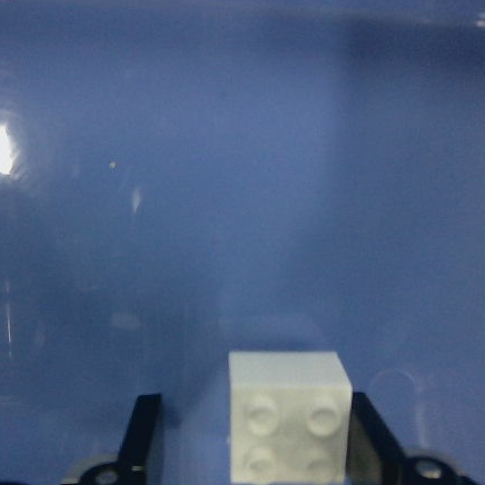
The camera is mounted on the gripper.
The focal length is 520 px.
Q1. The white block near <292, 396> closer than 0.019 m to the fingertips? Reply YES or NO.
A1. NO.

